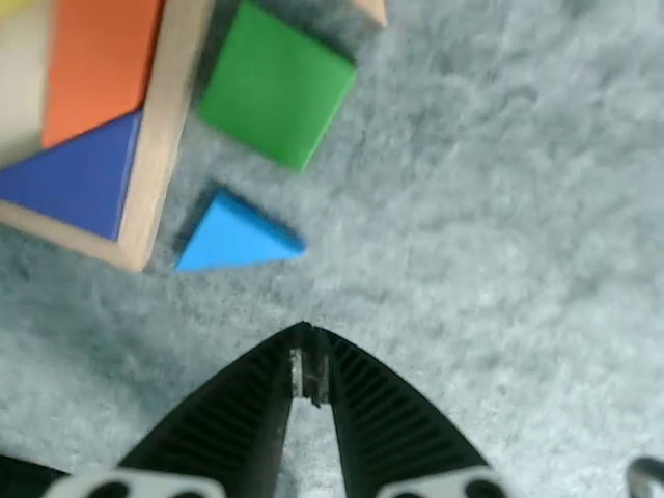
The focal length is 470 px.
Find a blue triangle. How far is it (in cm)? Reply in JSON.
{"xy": [75, 182], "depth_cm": 15.1}
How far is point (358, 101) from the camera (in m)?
0.142
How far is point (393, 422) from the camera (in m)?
0.090
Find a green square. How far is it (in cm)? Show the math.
Pixel: (277, 88)
Endpoints: (219, 57), (330, 120)
Size in the image = √((330 − 219)² + (120 − 57)²) = 128 px
Actual size ≈ 3.5 cm
Depth = focal length × actual size / size in the image = 470 × 3.5 / 128 = 12.9 cm
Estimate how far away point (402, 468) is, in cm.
8.1
